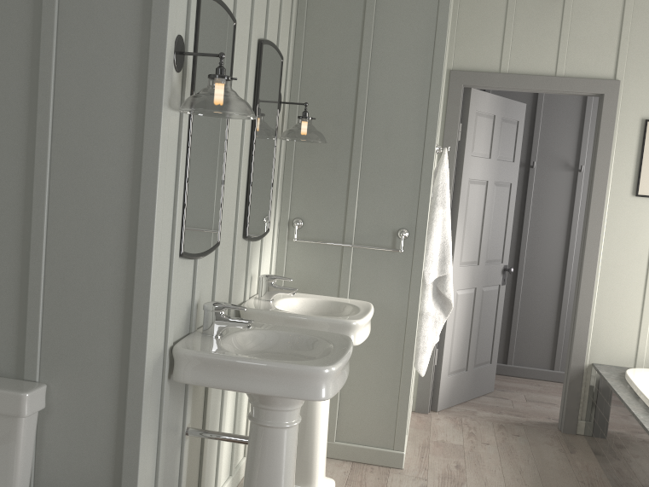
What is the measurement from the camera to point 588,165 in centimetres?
591

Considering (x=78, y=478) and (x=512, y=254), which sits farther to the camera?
(x=512, y=254)

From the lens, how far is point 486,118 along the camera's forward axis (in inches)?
195

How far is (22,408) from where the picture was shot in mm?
2159

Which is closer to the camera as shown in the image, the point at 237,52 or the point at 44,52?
the point at 44,52

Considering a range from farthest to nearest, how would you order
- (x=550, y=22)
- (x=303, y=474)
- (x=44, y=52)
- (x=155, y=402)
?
1. (x=550, y=22)
2. (x=303, y=474)
3. (x=155, y=402)
4. (x=44, y=52)

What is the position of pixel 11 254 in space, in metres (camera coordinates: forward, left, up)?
(2.26, 0.95, -0.03)

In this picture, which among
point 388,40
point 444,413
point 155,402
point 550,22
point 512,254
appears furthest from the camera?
point 512,254

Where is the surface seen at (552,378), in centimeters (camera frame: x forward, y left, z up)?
(604, -181, -107)

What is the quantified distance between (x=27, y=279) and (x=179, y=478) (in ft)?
3.01

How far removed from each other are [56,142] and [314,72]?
1.88 metres

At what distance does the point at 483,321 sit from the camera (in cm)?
531

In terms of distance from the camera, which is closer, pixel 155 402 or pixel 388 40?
pixel 155 402

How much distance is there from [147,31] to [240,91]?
829 mm

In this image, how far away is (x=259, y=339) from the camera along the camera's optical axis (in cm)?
278

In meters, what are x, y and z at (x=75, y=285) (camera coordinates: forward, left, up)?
(2.24, 0.75, -0.13)

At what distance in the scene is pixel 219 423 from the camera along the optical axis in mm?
3139

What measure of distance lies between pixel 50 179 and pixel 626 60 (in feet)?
11.9

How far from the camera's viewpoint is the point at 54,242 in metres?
2.24

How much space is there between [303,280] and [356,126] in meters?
0.84

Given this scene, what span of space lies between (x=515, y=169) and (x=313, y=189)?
2.07 meters

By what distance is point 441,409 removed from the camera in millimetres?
4991

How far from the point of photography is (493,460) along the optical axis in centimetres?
419
